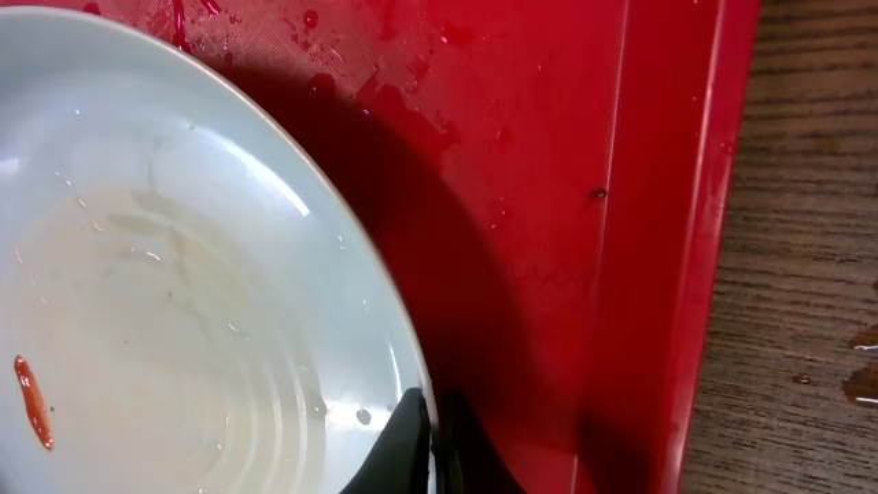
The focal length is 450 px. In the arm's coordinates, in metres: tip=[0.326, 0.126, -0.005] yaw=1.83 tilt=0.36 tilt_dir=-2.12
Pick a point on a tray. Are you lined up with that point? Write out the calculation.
Tray: pixel (576, 163)
Going straight down, the gripper lands at: (440, 396)
Error right in the image ≈ 0.026 m
Error up in the image ≈ 0.051 m
Image right, in the arm's axes = (cos(yaw), sin(yaw)) = (cos(1.83), sin(1.83)) = (-0.256, 0.967)
Image up, in the arm's axes = (-sin(yaw), cos(yaw)) = (-0.967, -0.256)
Move = error right × image right + error up × image up = 0.026 × (-0.256, 0.967) + 0.051 × (-0.967, -0.256) = (-0.056, 0.012) m
New position = tip + move = (0.326, 0.126) + (-0.056, 0.012) = (0.270, 0.138) m
Length of the move = √((-0.056)² + 0.012²) = 0.057 m
Lined up (within 0.02 m)? 0.057 ≥ 0.02, so no
